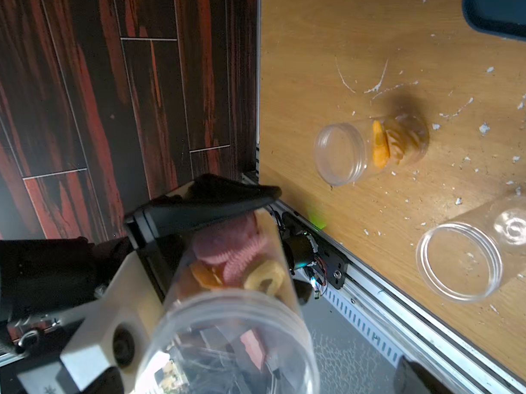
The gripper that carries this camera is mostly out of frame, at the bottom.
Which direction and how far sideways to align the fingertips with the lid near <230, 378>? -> Compared with the fingertips, the lid near <230, 378> sits off to the side by 10 millimeters to the left.
